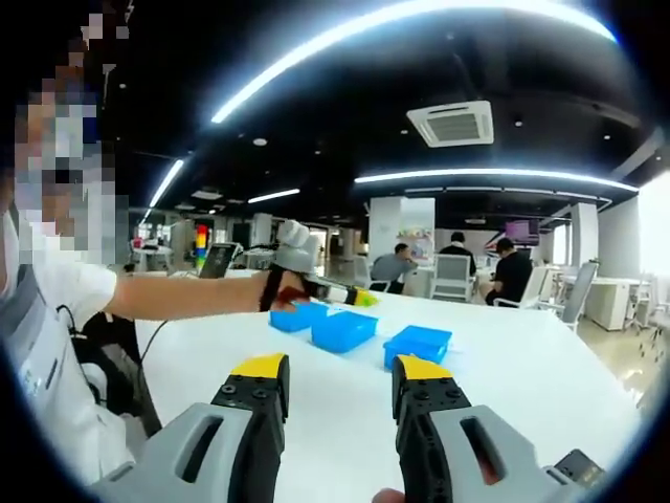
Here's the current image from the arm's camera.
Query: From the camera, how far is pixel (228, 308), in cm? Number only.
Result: 32.1
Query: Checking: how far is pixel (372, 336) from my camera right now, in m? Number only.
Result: 0.596
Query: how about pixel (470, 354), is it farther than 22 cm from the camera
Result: Yes.
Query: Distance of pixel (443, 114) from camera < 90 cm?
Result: No.
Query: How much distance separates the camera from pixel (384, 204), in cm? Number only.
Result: 469.7
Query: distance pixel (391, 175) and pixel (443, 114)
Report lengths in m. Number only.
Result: 2.187
